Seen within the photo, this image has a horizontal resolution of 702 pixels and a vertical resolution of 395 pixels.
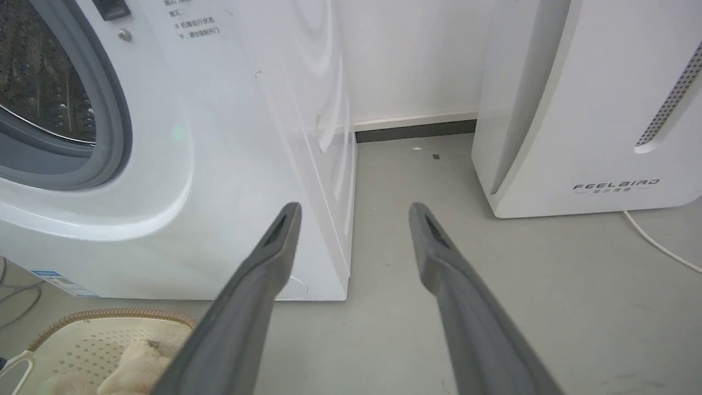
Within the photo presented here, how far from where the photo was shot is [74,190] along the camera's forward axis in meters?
0.331

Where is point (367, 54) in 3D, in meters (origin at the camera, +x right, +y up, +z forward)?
(0.047, 0.345, 0.656)

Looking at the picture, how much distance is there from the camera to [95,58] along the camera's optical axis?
20.8 cm

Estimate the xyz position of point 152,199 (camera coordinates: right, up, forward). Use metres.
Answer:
(-0.243, -0.005, 0.330)

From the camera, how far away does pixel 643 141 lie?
0.388 metres

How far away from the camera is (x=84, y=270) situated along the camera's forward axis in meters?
0.456

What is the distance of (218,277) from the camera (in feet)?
1.424

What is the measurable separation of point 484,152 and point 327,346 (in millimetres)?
490

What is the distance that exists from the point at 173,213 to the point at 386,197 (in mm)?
464

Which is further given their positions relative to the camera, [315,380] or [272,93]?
[315,380]

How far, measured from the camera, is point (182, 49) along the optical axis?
0.182m

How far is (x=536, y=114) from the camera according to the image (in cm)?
39.1

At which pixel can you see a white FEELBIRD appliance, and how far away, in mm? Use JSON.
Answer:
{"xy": [592, 109], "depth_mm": 357}

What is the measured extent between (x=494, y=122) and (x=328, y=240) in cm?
38.6

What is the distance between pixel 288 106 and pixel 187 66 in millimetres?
80

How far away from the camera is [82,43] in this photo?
7.82 inches

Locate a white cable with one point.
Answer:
(658, 246)

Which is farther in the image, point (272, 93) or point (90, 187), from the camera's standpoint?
point (90, 187)

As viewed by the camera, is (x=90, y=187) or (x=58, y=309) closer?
(x=90, y=187)
